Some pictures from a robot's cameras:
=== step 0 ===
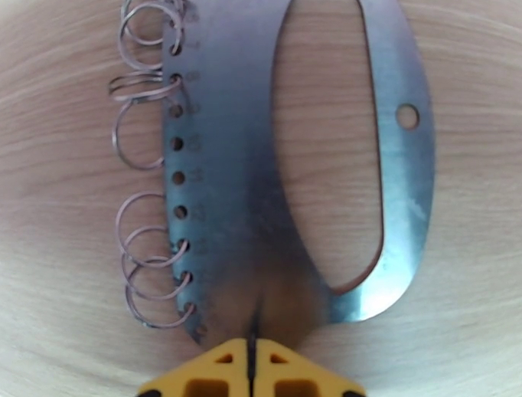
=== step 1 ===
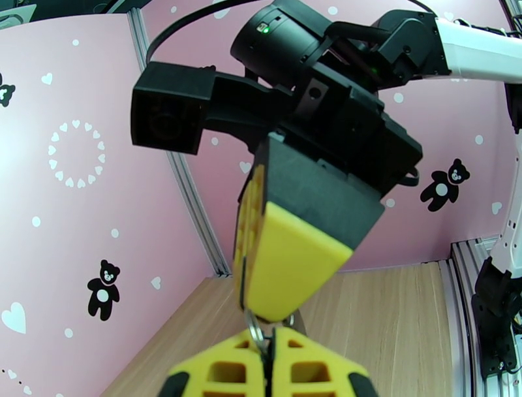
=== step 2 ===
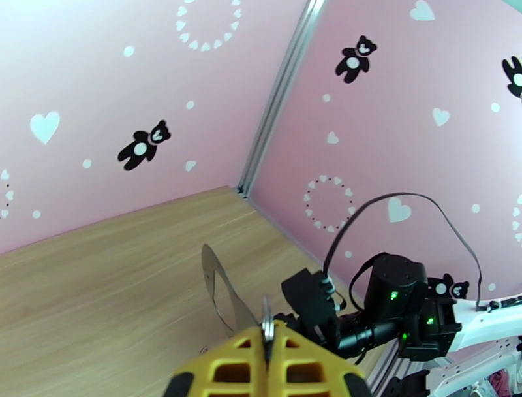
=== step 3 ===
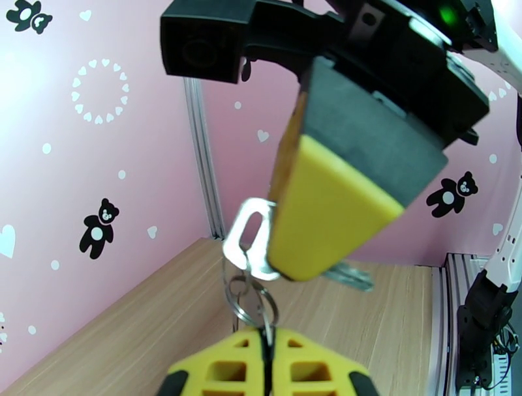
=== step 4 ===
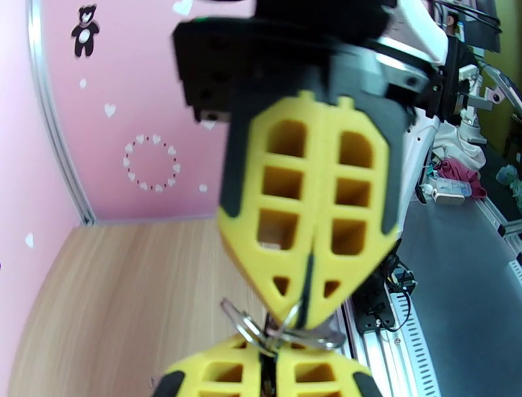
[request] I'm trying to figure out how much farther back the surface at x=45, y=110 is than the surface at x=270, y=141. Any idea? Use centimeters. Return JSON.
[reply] {"estimate_cm": 46.8}
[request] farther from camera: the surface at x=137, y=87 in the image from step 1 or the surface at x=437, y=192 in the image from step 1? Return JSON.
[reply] {"estimate": "surface at x=437, y=192 in the image from step 1"}
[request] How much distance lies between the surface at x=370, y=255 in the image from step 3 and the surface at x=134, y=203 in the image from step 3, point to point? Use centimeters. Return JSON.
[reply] {"estimate_cm": 65.4}
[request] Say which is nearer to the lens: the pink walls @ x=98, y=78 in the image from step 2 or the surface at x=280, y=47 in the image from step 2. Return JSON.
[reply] {"estimate": "pink walls @ x=98, y=78 in the image from step 2"}
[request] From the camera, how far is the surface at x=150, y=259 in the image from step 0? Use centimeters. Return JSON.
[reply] {"estimate_cm": 10.0}
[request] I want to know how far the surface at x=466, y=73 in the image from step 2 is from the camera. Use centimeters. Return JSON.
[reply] {"estimate_cm": 46.8}
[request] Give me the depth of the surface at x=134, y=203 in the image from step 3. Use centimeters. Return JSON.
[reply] {"estimate_cm": 66.7}
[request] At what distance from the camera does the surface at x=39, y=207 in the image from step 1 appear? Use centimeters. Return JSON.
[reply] {"estimate_cm": 43.6}
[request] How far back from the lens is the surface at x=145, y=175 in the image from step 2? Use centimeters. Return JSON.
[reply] {"estimate_cm": 65.4}
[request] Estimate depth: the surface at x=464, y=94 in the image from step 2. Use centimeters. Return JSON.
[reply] {"estimate_cm": 48.7}
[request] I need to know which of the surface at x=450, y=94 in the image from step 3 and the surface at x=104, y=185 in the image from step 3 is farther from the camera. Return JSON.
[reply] {"estimate": "surface at x=104, y=185 in the image from step 3"}
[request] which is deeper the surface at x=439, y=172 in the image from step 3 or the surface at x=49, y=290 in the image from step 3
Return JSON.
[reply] {"estimate": "surface at x=49, y=290 in the image from step 3"}
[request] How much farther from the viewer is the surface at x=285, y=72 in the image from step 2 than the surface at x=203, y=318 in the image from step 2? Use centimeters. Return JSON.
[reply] {"estimate_cm": 27.2}
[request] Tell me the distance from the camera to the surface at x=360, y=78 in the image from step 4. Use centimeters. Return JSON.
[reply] {"estimate_cm": 7.4}
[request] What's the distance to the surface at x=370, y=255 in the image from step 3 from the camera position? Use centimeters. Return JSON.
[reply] {"estimate_cm": 71.1}
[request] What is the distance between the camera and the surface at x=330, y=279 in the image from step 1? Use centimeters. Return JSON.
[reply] {"estimate_cm": 65.6}
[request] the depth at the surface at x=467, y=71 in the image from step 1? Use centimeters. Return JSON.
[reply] {"estimate_cm": 14.9}
